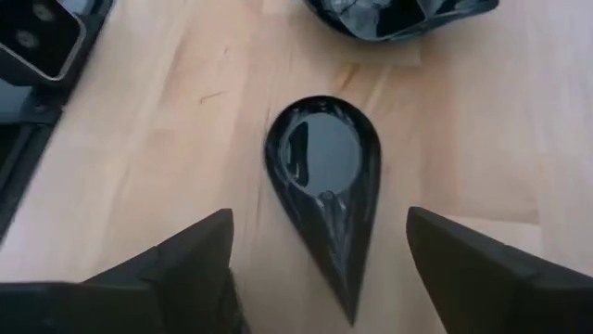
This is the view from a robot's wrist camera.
I'd like to know the vertical offset, gripper frame, from my fingers' line to the teardrop plate located at (323, 176). Give it in centimeters. Answer: 1.0 centimeters up
What's the approach distance from the fingertips to the teardrop plate located at (323, 176)? Give it in centimeters. Answer: 1.8 centimeters
